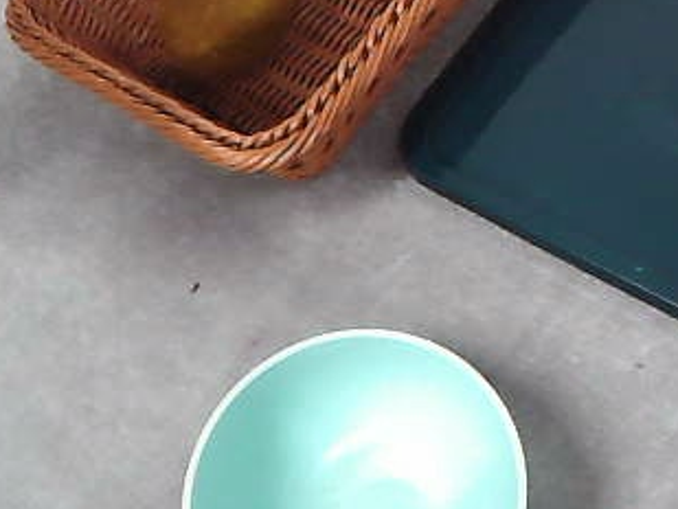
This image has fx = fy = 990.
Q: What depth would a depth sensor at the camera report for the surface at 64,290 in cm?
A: 47.3 centimeters from the camera.
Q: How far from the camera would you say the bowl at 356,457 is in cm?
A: That's 39.2 centimeters.
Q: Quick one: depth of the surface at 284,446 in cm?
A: About 37.8 centimeters from the camera.
